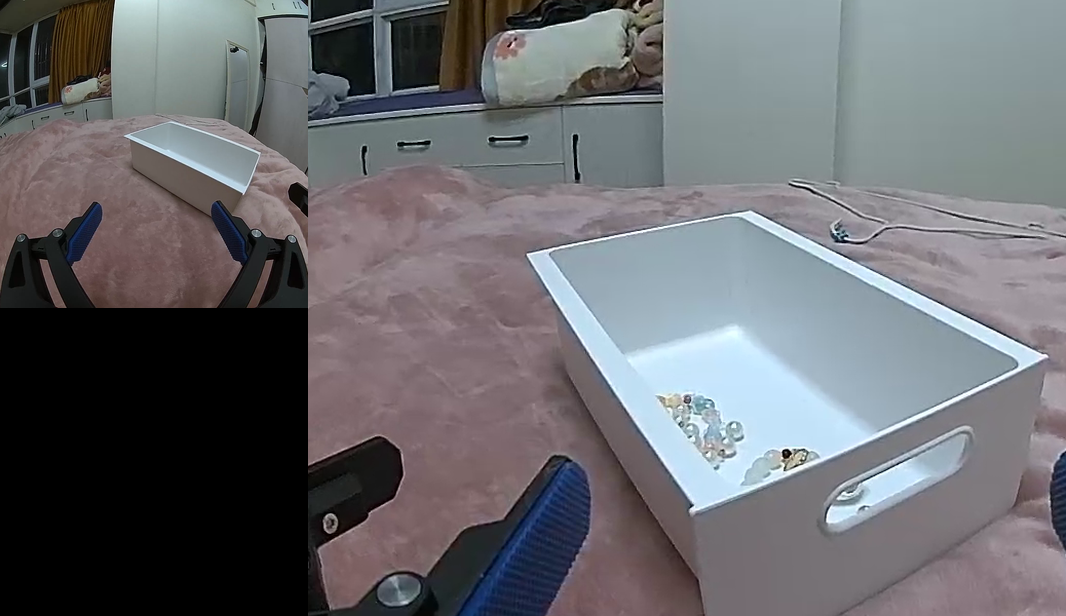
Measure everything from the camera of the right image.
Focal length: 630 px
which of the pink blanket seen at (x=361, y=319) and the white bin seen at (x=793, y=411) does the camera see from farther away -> That's the pink blanket.
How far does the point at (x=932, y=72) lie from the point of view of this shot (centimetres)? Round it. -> Around 124 cm.
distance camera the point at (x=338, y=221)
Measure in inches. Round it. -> About 26 in from the camera.
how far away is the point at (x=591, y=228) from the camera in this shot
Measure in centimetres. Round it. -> Roughly 73 cm.
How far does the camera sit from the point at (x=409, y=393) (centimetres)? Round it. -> About 44 cm from the camera.
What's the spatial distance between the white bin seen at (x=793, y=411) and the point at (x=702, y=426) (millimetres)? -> I'd say 62 mm.
